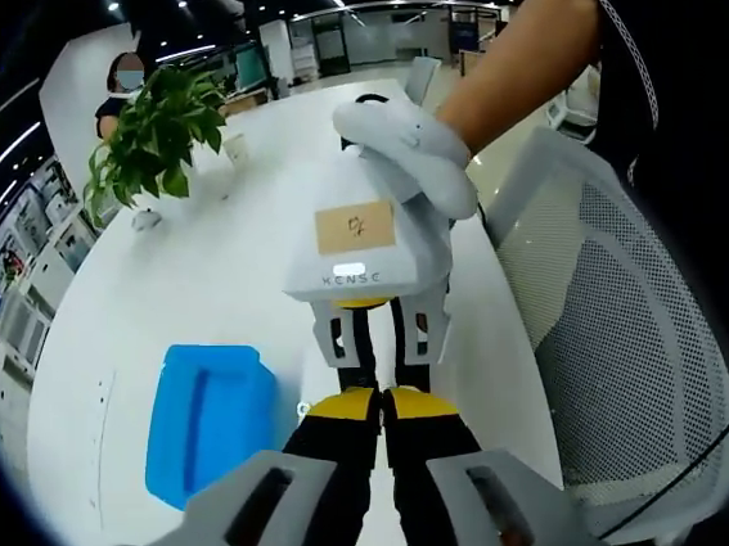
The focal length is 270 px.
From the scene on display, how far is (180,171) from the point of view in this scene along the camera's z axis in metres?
0.406

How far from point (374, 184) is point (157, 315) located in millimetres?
428

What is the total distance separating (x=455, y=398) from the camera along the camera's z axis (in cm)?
21.0

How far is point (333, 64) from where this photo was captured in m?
4.782

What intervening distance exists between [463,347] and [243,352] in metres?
0.204

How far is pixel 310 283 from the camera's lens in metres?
0.089

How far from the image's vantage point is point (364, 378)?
0.166 meters

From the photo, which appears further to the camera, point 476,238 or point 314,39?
point 314,39

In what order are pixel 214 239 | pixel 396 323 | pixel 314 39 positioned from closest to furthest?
1. pixel 396 323
2. pixel 214 239
3. pixel 314 39

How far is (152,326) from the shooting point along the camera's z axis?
0.321 metres

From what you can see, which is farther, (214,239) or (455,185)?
(214,239)

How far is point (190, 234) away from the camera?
467 mm

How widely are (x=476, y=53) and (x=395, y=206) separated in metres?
5.528

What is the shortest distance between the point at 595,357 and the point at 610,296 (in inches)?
2.39

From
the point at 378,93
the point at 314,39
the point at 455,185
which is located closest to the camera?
the point at 455,185

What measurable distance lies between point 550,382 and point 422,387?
185 millimetres

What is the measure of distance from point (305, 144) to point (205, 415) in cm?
65.9

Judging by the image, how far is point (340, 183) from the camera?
3.48 inches

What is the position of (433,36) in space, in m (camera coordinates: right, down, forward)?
(1.501, -5.438, 4.316)

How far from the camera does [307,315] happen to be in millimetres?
298

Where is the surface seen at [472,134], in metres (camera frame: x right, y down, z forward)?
(0.074, -0.097, 0.161)

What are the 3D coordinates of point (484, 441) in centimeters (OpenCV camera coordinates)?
(9.7, 14.2, 18.0)

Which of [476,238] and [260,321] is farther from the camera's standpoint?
[476,238]
